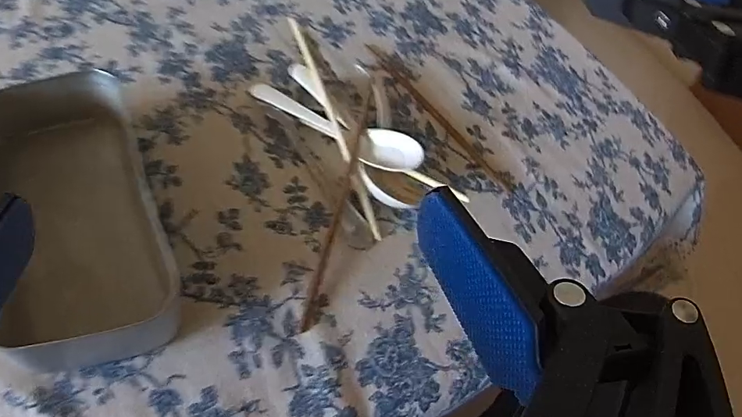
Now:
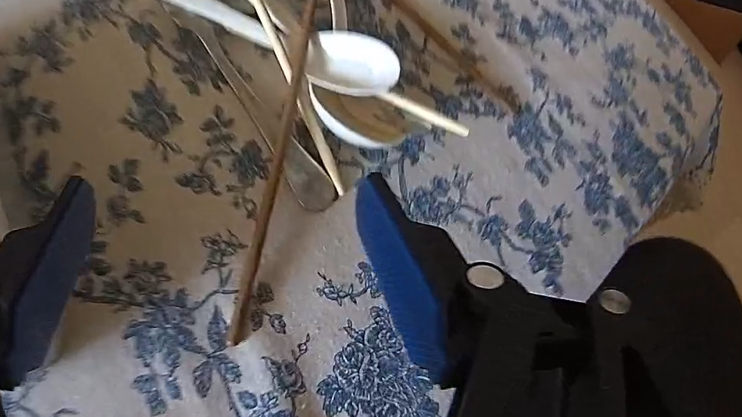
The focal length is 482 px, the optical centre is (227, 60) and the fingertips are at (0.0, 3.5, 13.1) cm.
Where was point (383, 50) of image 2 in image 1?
[414, 143]
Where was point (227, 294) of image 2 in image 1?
[298, 300]
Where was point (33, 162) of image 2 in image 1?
[161, 206]
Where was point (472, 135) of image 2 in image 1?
[475, 205]
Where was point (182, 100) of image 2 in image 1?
[270, 171]
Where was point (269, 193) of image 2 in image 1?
[329, 236]
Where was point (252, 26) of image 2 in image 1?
[322, 121]
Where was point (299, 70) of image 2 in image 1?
[354, 154]
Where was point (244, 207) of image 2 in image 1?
[312, 244]
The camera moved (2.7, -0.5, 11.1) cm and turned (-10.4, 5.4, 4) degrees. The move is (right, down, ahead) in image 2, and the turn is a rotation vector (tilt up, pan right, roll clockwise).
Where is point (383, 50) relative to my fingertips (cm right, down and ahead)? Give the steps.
In image 1: (414, 143)
Lens distortion: too large to triangulate
Depth by eye: about 22.5 cm
Right of the camera: about 7.6 cm
Down from the camera: about -0.5 cm
From the fingertips = (right, down, depth) - fingertips = (7.6, -0.5, 22.5) - (0.0, 3.5, 13.1) = (7.6, -4.0, 9.4) cm
Between the fingers? no
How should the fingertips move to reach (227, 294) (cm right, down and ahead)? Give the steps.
In image 1: (298, 300)
Lens distortion: too large to triangulate
Depth by eye: about 19.4 cm
Right of the camera: about 0.0 cm
Down from the camera: about 10.3 cm
From the fingertips = (right, down, depth) - fingertips = (0.0, 10.3, 19.4) - (0.0, 3.5, 13.1) = (0.0, 6.8, 6.3) cm
Between the fingers? no
